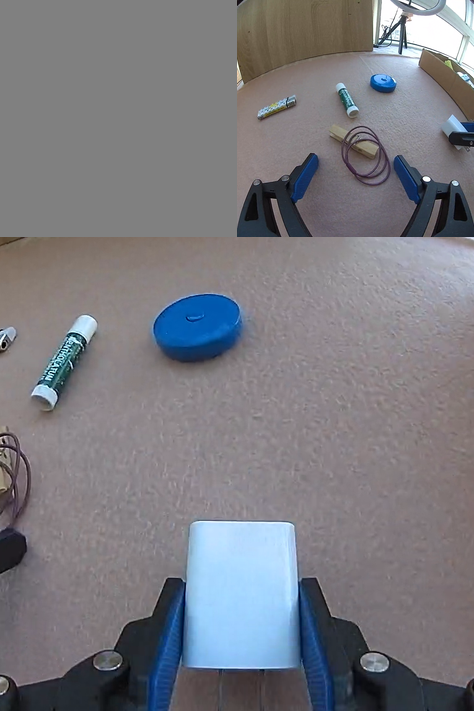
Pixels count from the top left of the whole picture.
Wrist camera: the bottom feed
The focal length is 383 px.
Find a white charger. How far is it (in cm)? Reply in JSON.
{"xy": [242, 594], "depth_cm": 10.7}
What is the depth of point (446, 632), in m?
0.12
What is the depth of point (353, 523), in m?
0.14
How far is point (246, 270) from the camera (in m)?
0.24
